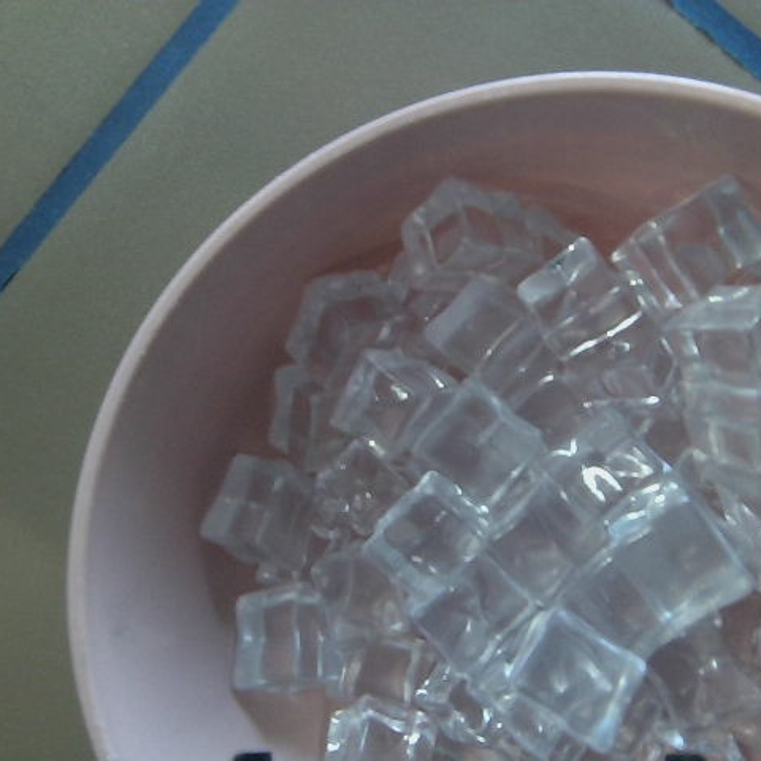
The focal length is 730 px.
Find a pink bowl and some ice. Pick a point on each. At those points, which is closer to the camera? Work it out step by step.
Pink bowl: at (608, 149), depth ≈ 15.8 cm
Ice: at (279, 619), depth ≈ 19.6 cm
Comparison: 15.8 < 19.6
Closer: pink bowl
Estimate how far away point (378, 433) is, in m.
0.184
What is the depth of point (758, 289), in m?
0.170
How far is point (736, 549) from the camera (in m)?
0.178
